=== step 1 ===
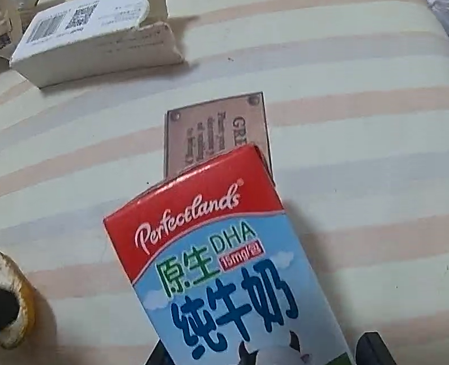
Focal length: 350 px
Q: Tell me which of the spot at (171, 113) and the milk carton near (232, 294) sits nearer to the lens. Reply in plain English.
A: Closer: the milk carton near (232, 294)
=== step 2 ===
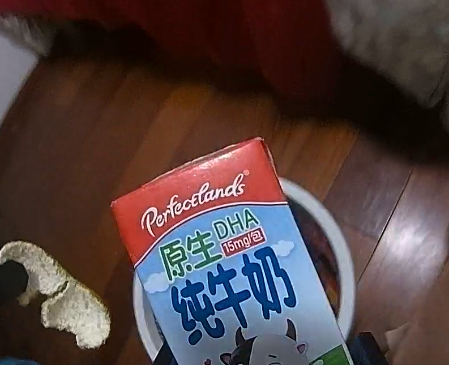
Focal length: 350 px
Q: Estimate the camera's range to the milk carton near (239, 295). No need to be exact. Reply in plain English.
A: 4 in or so.
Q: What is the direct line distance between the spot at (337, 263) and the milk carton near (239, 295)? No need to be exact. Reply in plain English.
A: About 9 in.
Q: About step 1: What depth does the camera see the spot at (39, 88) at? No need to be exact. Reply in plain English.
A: Roughly 8 in from the viewpoint.
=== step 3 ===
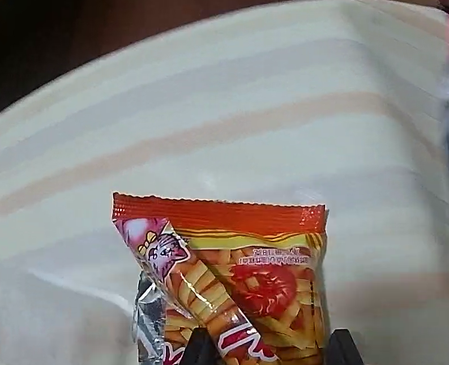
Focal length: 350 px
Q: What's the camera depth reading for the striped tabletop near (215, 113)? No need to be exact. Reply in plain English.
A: It's 6 in away.
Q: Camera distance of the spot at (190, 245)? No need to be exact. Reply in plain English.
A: Estimated at 5 in.
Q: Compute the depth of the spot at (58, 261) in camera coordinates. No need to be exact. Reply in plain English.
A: Depth: 6 in.
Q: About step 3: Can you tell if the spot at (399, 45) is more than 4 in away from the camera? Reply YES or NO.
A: YES
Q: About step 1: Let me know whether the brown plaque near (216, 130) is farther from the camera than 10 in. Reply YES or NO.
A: NO
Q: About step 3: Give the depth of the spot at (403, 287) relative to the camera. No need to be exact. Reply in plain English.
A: It's roughly 5 in from the lens.
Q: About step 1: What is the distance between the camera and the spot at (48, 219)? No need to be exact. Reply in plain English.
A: The camera is 7 in from the spot at (48, 219).
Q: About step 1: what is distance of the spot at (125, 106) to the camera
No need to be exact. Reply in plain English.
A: That's 7 in.
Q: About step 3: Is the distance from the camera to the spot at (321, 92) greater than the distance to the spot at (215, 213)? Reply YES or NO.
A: YES
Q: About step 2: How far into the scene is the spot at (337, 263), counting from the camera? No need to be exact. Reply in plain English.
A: The camera is 12 in from the spot at (337, 263).
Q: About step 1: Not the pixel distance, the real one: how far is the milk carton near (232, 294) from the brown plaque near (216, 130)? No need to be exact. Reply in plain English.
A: About 4 in, straight-line.
